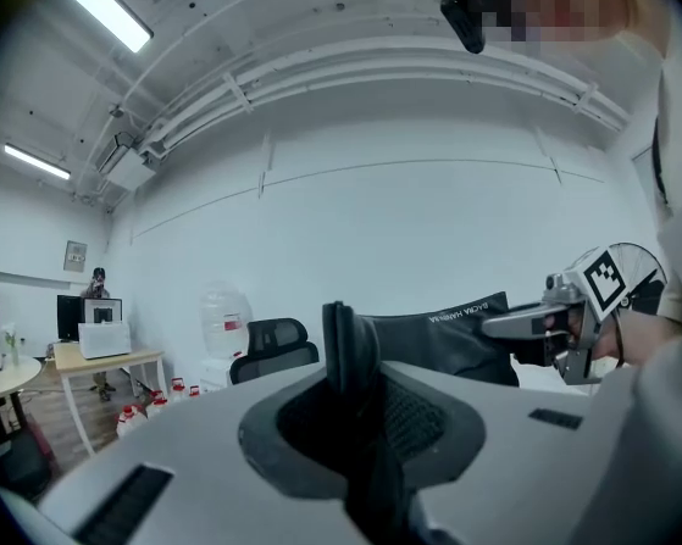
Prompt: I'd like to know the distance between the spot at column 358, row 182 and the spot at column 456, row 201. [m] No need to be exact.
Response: The distance is about 0.68 m.

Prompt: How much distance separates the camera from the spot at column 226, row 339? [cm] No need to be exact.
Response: That's 108 cm.

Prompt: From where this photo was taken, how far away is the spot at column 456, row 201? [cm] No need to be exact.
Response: 101 cm or so.

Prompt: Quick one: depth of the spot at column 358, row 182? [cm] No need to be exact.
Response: Close to 119 cm.

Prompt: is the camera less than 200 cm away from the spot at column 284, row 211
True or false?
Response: true

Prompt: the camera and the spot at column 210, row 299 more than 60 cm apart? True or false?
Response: true

